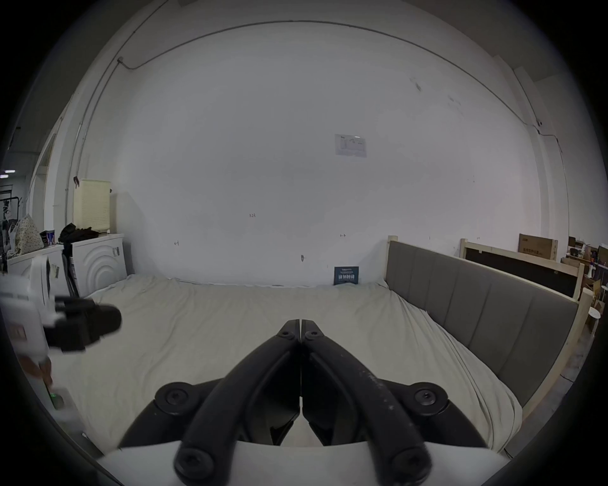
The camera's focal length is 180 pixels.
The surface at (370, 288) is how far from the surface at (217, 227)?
1.110 m
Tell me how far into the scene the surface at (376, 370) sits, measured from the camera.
0.417 m
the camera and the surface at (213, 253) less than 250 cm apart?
yes
